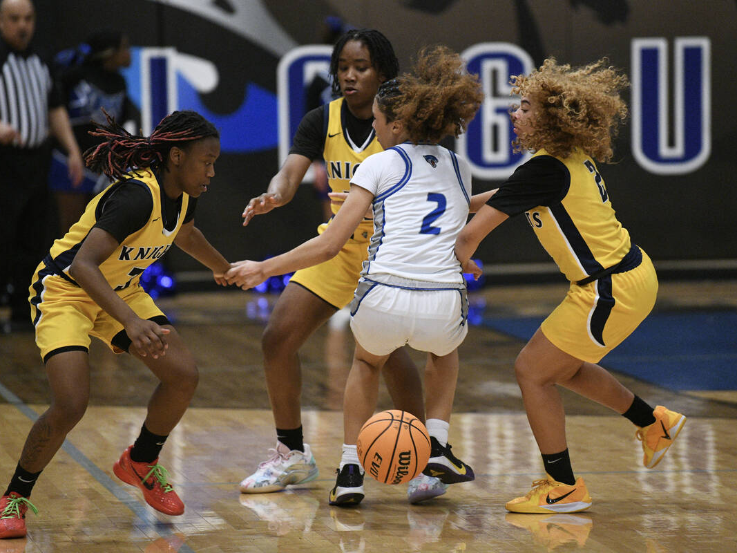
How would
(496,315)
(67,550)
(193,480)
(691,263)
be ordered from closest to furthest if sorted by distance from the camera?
(67,550), (193,480), (496,315), (691,263)

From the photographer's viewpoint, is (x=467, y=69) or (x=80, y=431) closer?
(x=80, y=431)

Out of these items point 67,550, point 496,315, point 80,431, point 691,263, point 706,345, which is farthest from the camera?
point 691,263

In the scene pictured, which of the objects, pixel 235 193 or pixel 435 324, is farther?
pixel 235 193

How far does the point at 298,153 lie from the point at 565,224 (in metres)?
1.79

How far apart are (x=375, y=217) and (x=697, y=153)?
1393cm

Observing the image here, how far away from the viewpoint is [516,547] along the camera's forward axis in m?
7.27

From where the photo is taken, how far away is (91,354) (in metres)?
15.2

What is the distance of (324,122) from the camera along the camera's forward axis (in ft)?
30.9

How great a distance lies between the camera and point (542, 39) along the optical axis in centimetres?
2128

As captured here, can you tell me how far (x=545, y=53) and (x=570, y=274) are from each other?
1321 centimetres

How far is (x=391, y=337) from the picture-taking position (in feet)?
26.2

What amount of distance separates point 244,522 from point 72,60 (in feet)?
39.6

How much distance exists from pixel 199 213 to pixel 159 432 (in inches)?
495

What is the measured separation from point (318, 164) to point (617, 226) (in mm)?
11953

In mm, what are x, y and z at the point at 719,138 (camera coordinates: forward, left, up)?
(21824, -3552, 1395)

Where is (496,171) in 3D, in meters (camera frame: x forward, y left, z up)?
(21.15, -1.25, 1.03)

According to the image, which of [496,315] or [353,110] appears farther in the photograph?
[496,315]

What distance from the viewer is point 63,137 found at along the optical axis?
17847 millimetres

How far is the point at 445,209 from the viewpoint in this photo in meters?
8.16

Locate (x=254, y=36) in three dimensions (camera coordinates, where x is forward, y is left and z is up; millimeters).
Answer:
(20814, 1100, 2310)

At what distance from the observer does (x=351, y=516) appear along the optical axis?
26.6 feet

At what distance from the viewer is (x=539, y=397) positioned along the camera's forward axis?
8.17m
